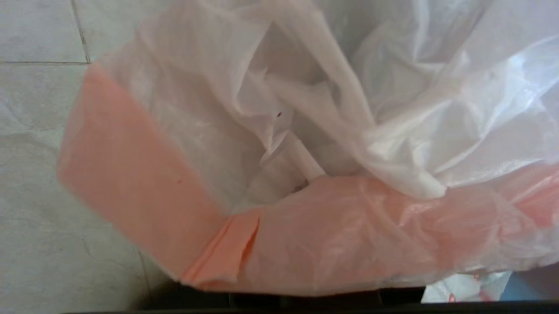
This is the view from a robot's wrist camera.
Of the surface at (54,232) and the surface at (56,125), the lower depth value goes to the surface at (56,125).
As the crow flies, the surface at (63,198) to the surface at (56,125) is 0.107 metres.
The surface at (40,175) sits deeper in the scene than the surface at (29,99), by 0.047 metres.
